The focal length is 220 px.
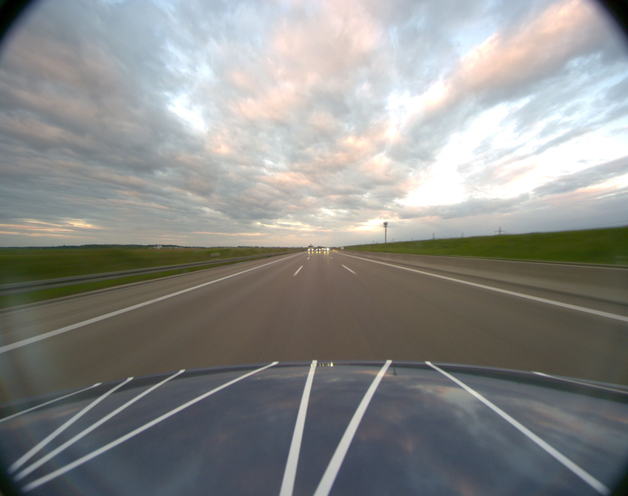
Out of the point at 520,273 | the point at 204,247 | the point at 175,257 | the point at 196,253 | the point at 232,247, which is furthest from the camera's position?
the point at 232,247

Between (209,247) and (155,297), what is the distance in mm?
18190

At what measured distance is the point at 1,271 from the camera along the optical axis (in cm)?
823

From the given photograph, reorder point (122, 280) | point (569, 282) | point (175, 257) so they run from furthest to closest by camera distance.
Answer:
point (175, 257) → point (122, 280) → point (569, 282)

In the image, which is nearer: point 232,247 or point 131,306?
point 131,306

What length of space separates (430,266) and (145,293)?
14897mm

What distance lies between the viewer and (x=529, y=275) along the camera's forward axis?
7.38m

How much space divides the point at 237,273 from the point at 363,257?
1897cm

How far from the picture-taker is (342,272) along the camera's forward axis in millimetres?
14324

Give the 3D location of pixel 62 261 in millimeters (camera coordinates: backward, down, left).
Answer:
(-10598, 532, 12152)

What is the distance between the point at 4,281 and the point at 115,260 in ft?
16.3

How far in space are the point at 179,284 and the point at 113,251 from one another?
20.7 feet

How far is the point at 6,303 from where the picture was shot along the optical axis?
21.1 ft

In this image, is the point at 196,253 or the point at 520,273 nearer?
the point at 520,273

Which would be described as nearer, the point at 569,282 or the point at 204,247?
the point at 569,282

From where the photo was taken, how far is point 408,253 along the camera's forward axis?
19.8 meters

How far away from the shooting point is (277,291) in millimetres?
8494

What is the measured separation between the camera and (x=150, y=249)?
16527mm

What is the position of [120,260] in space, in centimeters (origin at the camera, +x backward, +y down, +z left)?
(-1345, 64, 1187)

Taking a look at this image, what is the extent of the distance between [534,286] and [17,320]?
15.0 metres

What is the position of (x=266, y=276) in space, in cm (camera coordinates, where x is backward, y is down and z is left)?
(-1367, 159, 300)

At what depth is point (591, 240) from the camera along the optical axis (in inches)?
993

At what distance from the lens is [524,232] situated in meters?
36.3
